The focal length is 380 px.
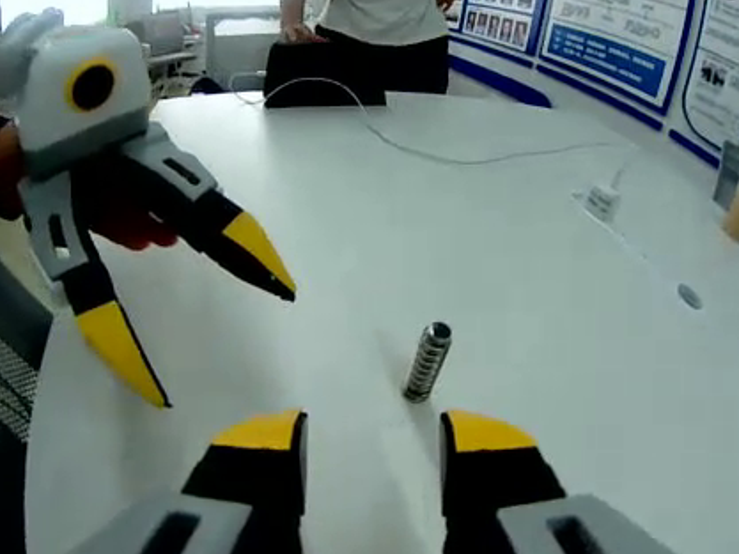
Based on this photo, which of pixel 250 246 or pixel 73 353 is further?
pixel 73 353

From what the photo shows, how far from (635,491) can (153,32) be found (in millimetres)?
4639

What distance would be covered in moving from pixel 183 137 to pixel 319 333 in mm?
402

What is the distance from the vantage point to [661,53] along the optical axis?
1.381 meters

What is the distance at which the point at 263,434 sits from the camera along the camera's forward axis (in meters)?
0.091

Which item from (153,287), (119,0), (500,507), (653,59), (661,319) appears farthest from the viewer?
(119,0)

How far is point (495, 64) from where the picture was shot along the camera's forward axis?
287.7cm

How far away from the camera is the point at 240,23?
1495mm

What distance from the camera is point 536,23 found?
225.9cm

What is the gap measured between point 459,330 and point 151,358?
0.683 feet

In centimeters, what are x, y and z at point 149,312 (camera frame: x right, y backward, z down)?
(-15.4, -23.0, 2.8)

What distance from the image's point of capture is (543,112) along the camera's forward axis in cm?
85.7

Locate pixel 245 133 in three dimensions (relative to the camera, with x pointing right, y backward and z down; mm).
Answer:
(-181, -491, -204)

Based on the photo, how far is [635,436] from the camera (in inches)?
7.55

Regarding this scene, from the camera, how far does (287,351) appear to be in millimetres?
227

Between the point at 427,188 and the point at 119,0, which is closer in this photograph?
the point at 427,188

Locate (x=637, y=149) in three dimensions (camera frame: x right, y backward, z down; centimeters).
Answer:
(74.2, -79.4, -33.2)

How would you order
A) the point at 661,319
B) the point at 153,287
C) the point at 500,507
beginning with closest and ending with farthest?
the point at 500,507 → the point at 153,287 → the point at 661,319

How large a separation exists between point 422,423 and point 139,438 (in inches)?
6.28

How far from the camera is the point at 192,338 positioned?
0.728ft

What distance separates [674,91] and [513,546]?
2444 mm

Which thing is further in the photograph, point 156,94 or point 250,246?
point 156,94

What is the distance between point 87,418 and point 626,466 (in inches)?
12.92
